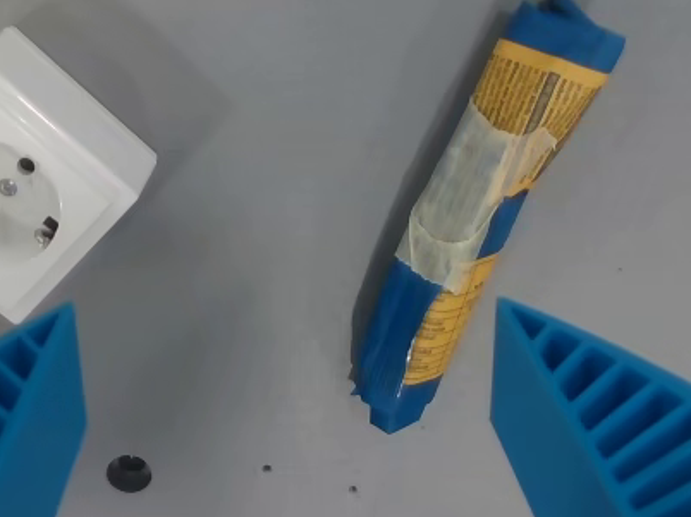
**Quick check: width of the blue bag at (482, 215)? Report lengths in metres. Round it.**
0.03 m

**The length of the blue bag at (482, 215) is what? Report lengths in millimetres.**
145 mm

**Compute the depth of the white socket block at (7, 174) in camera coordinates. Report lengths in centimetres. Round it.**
32 cm

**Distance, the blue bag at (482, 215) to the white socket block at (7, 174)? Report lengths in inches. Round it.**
6 in

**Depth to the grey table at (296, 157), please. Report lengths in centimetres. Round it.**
36 cm

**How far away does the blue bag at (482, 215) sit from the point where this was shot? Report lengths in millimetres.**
329 mm

